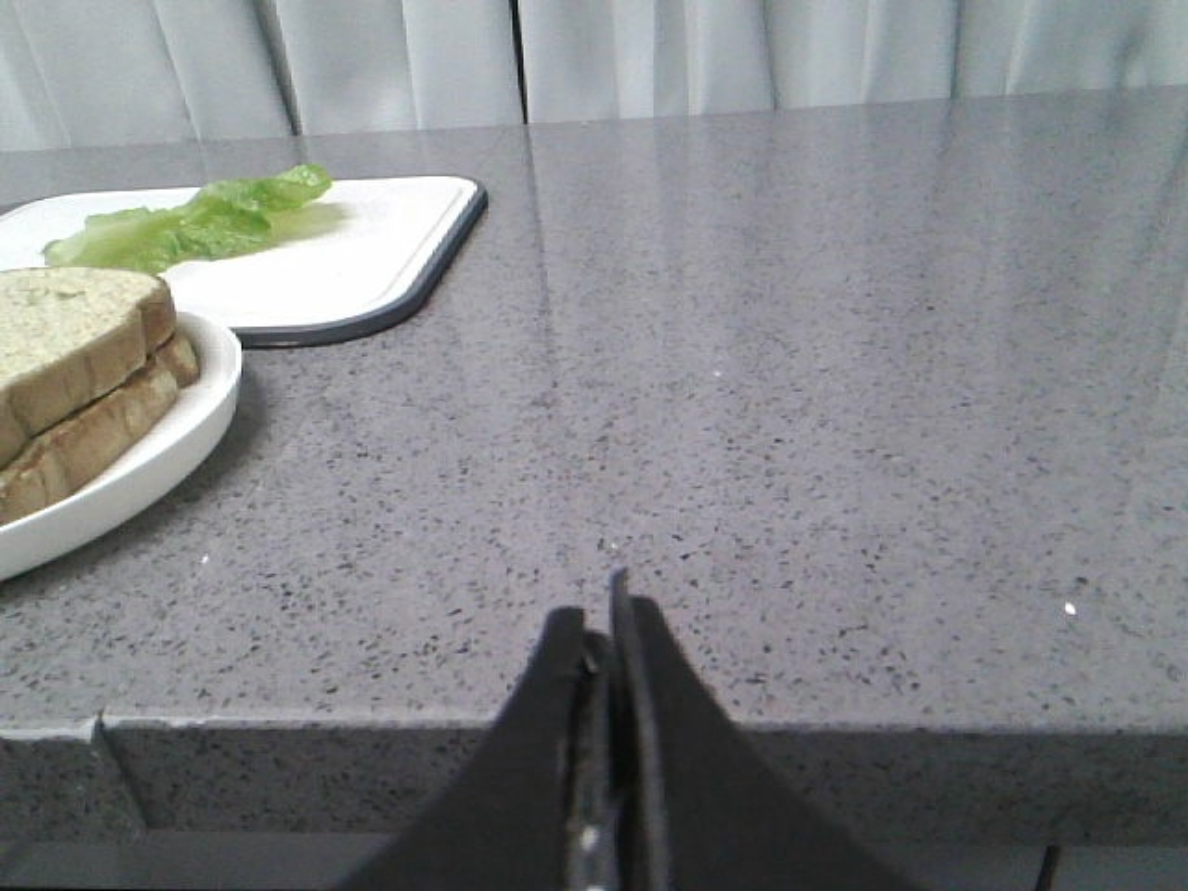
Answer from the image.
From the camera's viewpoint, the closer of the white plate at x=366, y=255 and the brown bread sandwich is the brown bread sandwich.
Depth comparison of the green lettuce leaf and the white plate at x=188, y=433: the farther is the green lettuce leaf.
